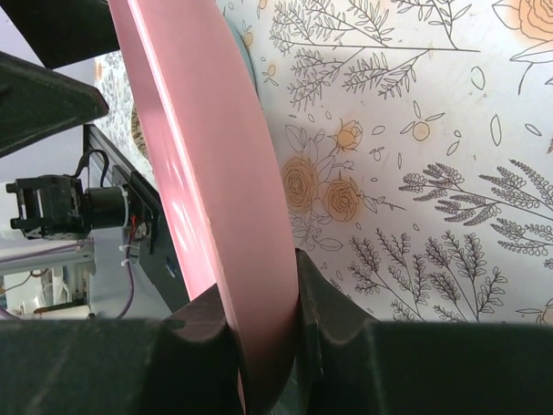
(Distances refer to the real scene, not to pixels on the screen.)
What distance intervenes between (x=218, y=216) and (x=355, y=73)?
0.169 m

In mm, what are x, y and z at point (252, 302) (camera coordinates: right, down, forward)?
(-5, 20, 75)

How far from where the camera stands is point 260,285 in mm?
76

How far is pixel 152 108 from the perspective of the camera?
206 millimetres

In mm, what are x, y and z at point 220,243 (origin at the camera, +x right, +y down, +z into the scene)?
(-11, 7, 68)

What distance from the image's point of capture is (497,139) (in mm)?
151

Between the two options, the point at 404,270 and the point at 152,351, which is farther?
the point at 404,270

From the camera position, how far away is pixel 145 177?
1.656 feet

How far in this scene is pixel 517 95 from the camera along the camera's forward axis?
0.144m

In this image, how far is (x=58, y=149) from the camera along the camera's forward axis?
0.746 m

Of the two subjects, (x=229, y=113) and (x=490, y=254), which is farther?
(x=490, y=254)

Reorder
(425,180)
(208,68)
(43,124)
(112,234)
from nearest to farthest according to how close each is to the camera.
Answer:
(208,68), (43,124), (425,180), (112,234)

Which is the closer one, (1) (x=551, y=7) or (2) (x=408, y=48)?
(1) (x=551, y=7)

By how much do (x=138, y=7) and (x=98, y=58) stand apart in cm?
69.0

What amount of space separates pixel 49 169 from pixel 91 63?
0.237 meters

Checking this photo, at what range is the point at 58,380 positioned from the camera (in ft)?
0.103

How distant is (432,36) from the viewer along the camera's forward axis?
170mm

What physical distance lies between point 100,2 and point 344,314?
231 mm

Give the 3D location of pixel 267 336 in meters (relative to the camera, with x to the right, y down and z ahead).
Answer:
(-0.002, 0.028, 0.079)

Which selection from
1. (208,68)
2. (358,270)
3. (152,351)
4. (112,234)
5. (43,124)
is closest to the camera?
(152,351)

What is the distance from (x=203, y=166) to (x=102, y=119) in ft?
2.247

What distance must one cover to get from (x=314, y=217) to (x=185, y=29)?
18.2 cm

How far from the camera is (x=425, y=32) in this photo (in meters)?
0.172
